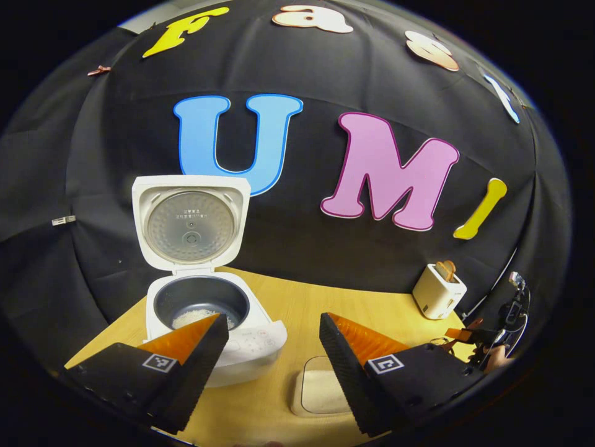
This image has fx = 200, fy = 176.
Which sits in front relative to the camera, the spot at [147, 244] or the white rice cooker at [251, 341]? white rice cooker at [251, 341]
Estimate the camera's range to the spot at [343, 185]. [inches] 18.1
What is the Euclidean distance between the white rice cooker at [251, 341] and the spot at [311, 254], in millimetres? 385
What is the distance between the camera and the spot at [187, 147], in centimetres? 42.7
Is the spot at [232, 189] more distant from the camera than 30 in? No
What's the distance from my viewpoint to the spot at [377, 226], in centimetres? 51.7
